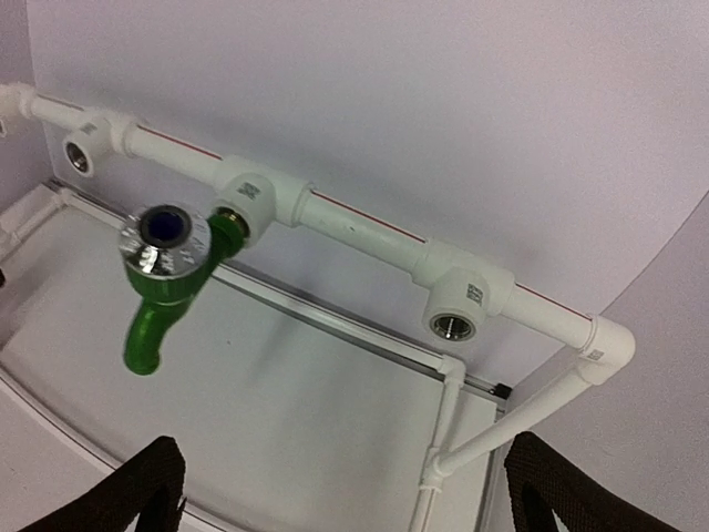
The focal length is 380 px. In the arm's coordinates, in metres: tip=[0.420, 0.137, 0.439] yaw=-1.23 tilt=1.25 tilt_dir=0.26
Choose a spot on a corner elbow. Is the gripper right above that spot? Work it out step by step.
Corner elbow: pixel (604, 344)
Going straight down, the gripper lands: below the image
Offset right in the image ≈ 0.196 m
Offset up in the image ≈ 0.088 m
Image right, in the arm's axes = (cos(yaw), sin(yaw)) = (cos(-1.23), sin(-1.23)) = (0.334, -0.942)
Image up, in the arm's axes = (-sin(yaw), cos(yaw)) = (0.942, 0.334)
Move = offset right * image right + offset up * image up = 0.196 * (0.334, -0.942) + 0.088 * (0.942, 0.334) = (0.148, -0.155) m
Goal = tip + move = (0.420, 0.137) + (0.148, -0.155) = (0.568, -0.018) m
Length of the move = sqrt(0.148^2 + (-0.155)^2) = 0.214 m
Lined up (within 0.02 m)? 0.214 >= 0.02, so no
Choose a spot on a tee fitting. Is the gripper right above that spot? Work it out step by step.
Tee fitting: pixel (257, 200)
Going straight down, the gripper lands: below the image
Offset right in the image ≈ -0.046 m
Offset up in the image ≈ 0.150 m
Image right, in the arm's axes = (cos(yaw), sin(yaw)) = (cos(-1.23), sin(-1.23)) = (0.334, -0.942)
Image up, in the arm's axes = (-sin(yaw), cos(yaw)) = (0.942, 0.334)
Move = offset right * image right + offset up * image up = -0.046 * (0.334, -0.942) + 0.150 * (0.942, 0.334) = (0.126, 0.093) m
Goal = tip + move = (0.420, 0.137) + (0.126, 0.093) = (0.546, 0.230) m
Length of the move = sqrt(0.126^2 + 0.093^2) = 0.157 m
Lined up (within 0.02 m)? 0.157 >= 0.02, so no
